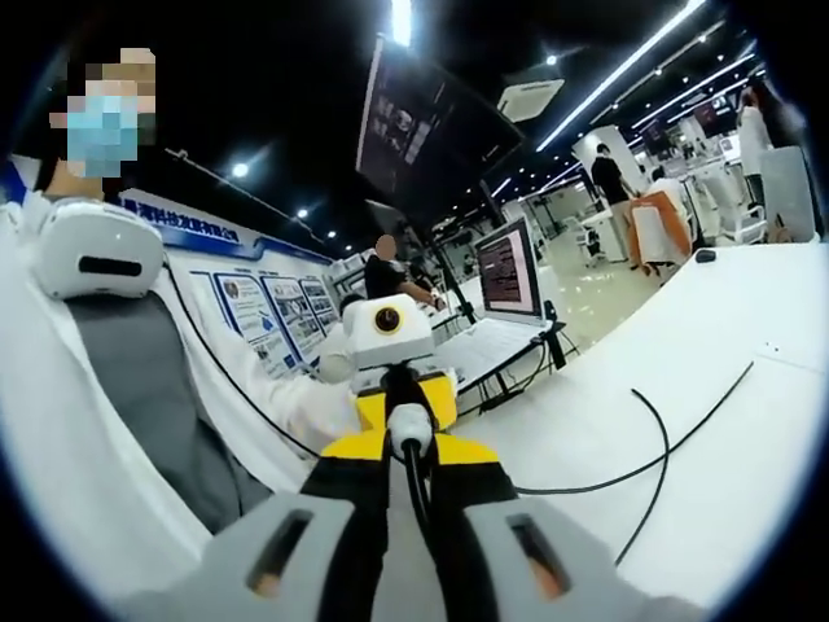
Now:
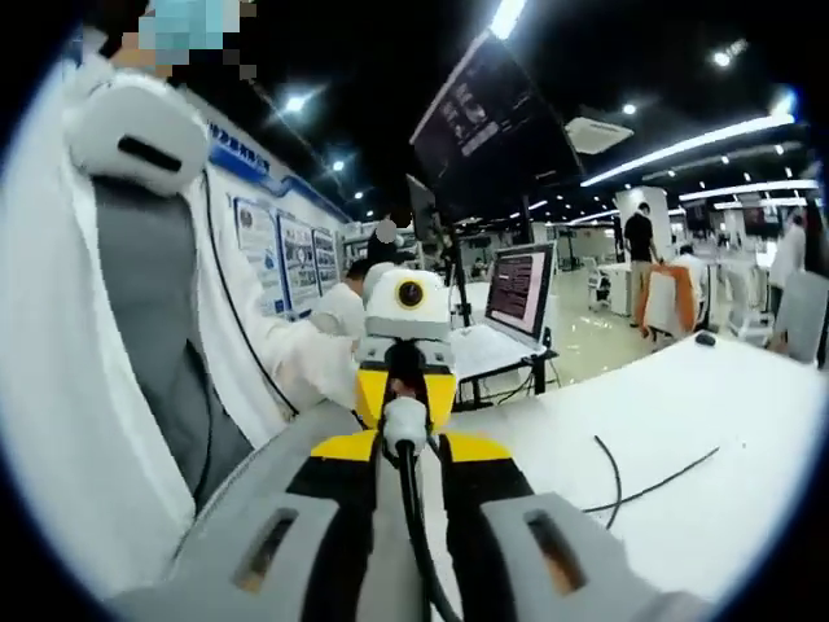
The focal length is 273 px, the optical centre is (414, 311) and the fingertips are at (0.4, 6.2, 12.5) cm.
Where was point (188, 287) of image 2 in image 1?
[184, 371]
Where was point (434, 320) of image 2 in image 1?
[417, 337]
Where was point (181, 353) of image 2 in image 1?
[194, 431]
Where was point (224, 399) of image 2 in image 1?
[246, 463]
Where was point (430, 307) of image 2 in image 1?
[410, 326]
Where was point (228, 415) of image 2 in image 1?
[254, 477]
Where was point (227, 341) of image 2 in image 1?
[235, 411]
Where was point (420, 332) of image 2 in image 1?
[407, 352]
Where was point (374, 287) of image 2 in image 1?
[353, 323]
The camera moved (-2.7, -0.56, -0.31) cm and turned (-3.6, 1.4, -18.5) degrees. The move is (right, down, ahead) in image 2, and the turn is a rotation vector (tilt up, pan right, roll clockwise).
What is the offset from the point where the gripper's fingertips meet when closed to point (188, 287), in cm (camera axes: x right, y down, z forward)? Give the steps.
Same point in image 1: (184, 371)
Lens distortion: too large to triangulate
Estimated depth ~ 20.5 cm
Right of the camera ~ -22.7 cm
Down from the camera ~ -2.5 cm
From the fingertips = (right, down, depth) - fingertips = (-22.7, -2.5, 20.5) - (0.4, 6.2, 12.5) = (-23.1, -8.7, 8.0) cm
Would the fingertips close on that exact spot? no
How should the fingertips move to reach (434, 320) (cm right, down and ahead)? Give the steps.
Same point in image 1: (417, 337)
Lens distortion: small
Without the rotation = (417, 337) rotated by (3.6, -1.4, 18.5) degrees = (405, 319)
Shift in x = 405 - 434 = -29 px
Pixels from centre = 405 - 414 = -9 px
Depth = (focal length * move right - pixels from centre * move ahead) / shift = (273 * (-2.7) - (-9) * (-0.31)) / (-29) = (-737.1 - 2.79) / (-29) = -739.89 / (-29) = 25.5 cm
Right of the camera = (x - centre x) * depth / focal length = (434 - 414) * 25.5 / 273 = 1.9 cm
Down from the camera = (y - centre y) * depth / focal length = (320 - 311) * 25.5 / 273 = 0.8 cm
From the fingertips = (right, down, depth) - fingertips = (1.9, 0.8, 25.5) - (0.4, 6.2, 12.5) = (1.5, -5.4, 13.0) cm
Would the fingertips close on that exact spot? no
